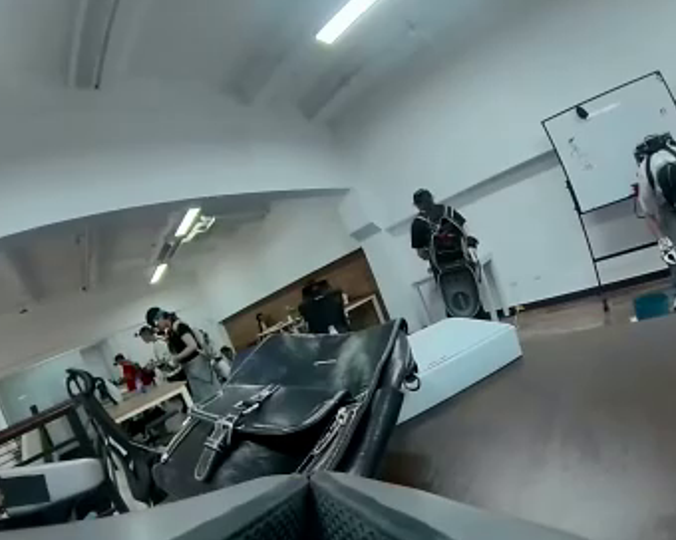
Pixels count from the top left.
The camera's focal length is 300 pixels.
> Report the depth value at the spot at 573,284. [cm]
268.6 cm.
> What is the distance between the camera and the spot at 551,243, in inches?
109.1 in.
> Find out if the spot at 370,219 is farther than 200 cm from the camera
Yes.
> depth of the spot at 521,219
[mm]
2929 mm.
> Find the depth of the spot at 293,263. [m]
5.365 m.
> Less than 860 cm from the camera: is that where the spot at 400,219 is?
Yes.
